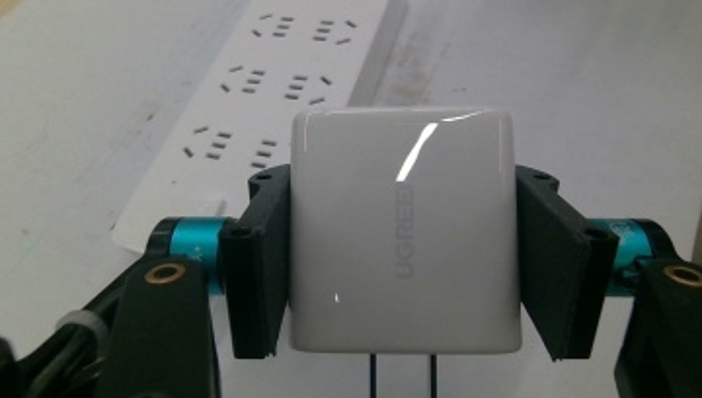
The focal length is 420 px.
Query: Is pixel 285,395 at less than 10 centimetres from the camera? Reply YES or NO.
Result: NO
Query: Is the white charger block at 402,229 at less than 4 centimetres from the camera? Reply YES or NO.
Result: NO
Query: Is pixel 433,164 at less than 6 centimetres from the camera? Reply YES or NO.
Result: NO
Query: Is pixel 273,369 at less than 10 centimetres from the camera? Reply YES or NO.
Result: NO
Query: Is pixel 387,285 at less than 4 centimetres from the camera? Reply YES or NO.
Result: NO
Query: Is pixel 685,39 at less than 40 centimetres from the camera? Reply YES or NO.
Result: YES
